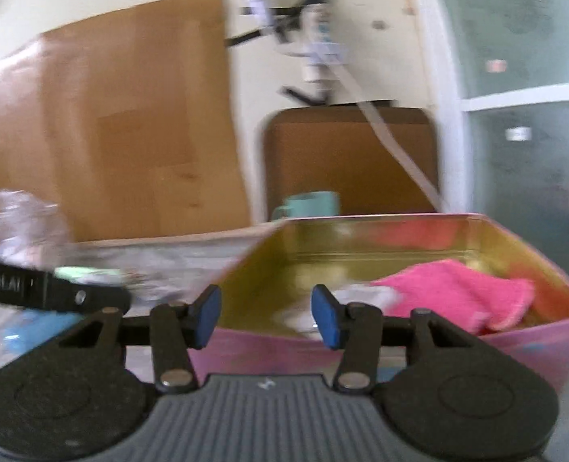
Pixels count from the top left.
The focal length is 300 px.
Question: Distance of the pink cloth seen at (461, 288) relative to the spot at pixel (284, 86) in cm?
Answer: 44.3 centimeters

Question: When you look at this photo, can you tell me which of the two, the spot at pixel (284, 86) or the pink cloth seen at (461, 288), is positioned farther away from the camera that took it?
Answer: the spot at pixel (284, 86)

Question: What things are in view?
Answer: A black gripper, an open bin with pink and white items in it, brown chair-like backs, a teal object, clear plastic and a frosted glass panel are in view.

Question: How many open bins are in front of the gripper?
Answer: There is one open bin.

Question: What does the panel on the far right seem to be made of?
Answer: Frosted glass

